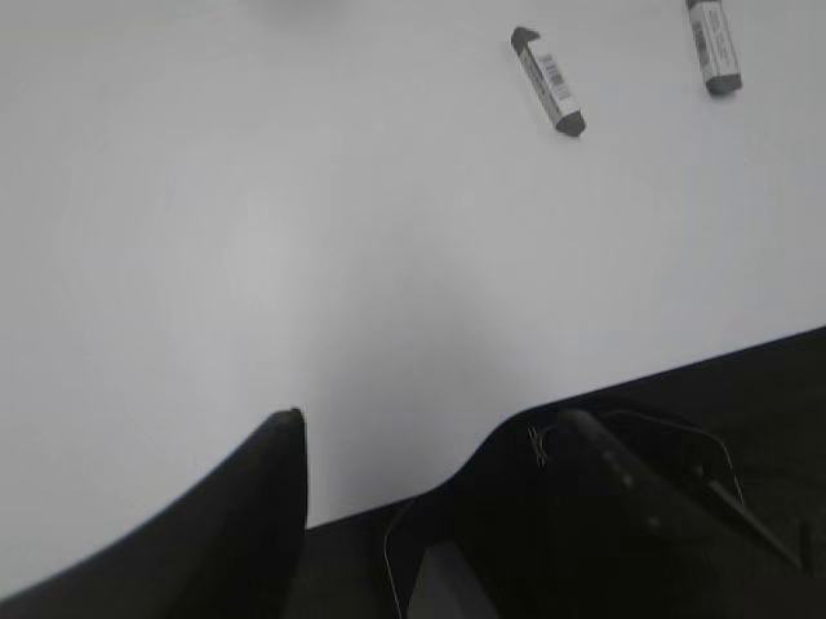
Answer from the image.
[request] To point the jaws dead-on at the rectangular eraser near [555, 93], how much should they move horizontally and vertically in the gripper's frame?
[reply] Right by 6.9 centimetres, then up by 5.1 centimetres
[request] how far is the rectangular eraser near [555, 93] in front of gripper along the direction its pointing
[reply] Approximately 24.4 centimetres
